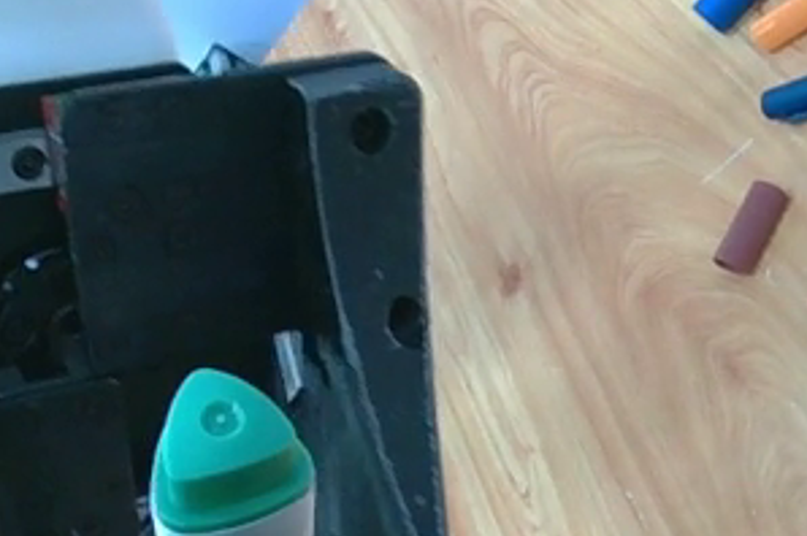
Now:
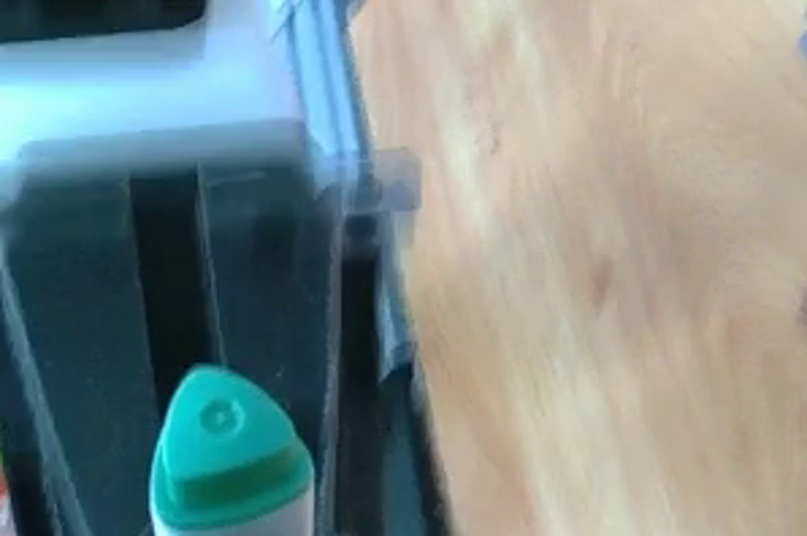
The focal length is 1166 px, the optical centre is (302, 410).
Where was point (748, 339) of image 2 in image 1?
[665, 309]
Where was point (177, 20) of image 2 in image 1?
moved
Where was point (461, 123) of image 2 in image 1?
hidden
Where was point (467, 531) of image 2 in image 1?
out of view
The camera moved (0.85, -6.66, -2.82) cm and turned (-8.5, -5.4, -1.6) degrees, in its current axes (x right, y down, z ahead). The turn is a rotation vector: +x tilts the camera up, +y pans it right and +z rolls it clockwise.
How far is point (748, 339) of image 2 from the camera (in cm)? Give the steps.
Same point in image 1: (665, 309)
Lens distortion: small
With the camera's turn undone = (665, 309) rotated by (8.5, 5.4, 1.6) degrees = (806, 137)
Shift in y = 137 - 339 = -202 px
Pixels from centre = 137 - 410 = -273 px
Depth = (focal length * move down - pixels from centre * move ahead) / shift = (1166 * (-6.66) - (-273) * (-2.82)) / (-202) = (-7765.56 - 769.86) / (-202) = -8535.42 / (-202) = 42.3 cm
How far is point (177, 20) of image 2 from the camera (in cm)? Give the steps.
Same point in image 1: it moved, so can't triangulate
Depth ~ 18.9 cm
